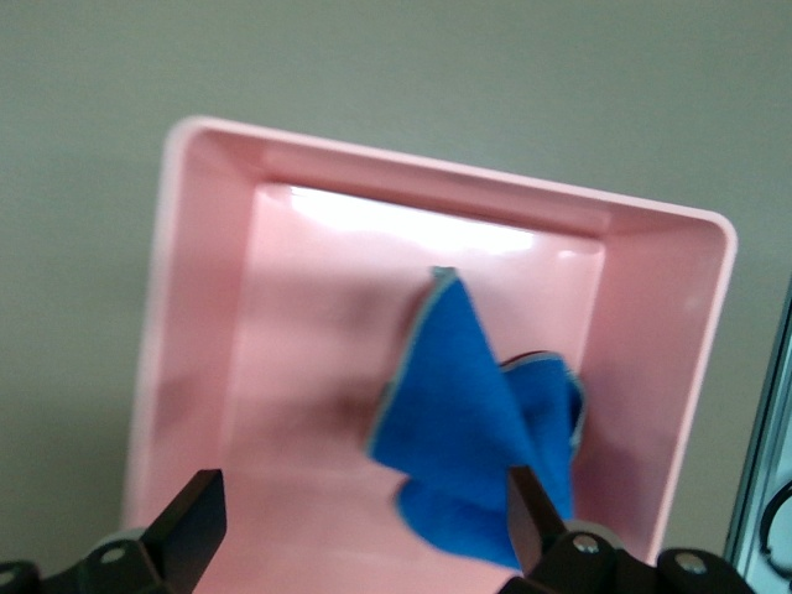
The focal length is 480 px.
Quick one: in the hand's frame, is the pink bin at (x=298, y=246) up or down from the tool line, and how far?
The TCP, moving up or down in gripper coordinates to center on the pink bin at (x=298, y=246), needs to go 7.6 centimeters up.
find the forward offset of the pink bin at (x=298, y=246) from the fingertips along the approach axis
14.3 centimeters in the pointing direction.
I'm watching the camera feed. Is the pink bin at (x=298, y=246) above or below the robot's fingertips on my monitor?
In the image, the pink bin at (x=298, y=246) is above the robot's fingertips.
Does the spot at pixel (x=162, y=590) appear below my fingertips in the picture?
Yes.
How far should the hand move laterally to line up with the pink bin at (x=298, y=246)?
5.0 centimeters left to line up with the pink bin at (x=298, y=246).
